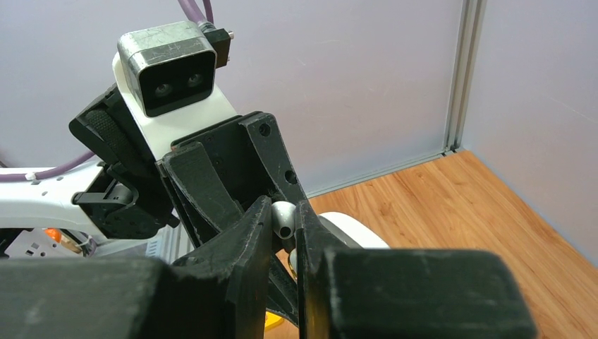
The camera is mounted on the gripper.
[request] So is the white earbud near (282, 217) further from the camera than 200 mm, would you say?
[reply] no
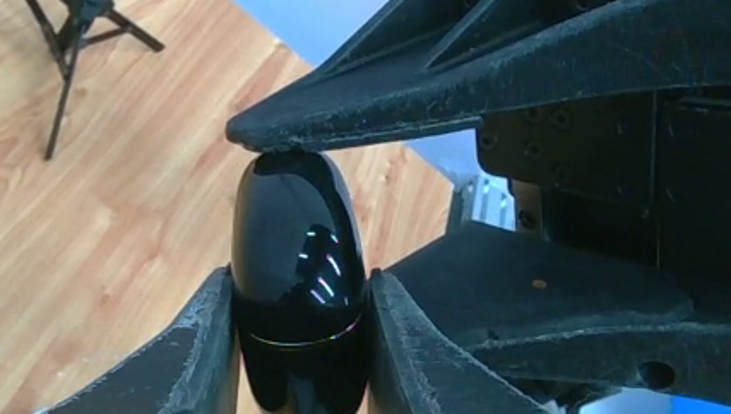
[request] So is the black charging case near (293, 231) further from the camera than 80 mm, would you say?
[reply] yes
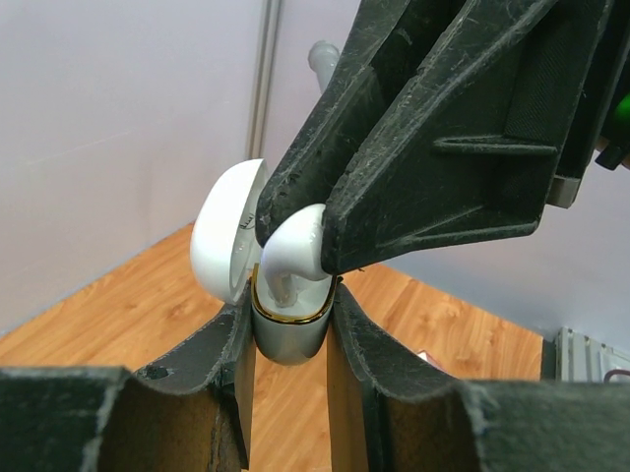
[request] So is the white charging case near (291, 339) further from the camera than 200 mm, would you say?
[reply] no
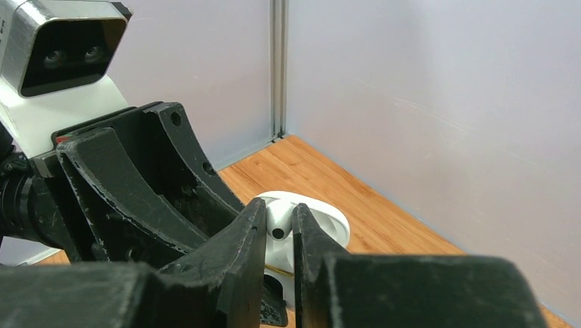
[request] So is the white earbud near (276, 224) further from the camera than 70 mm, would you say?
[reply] yes
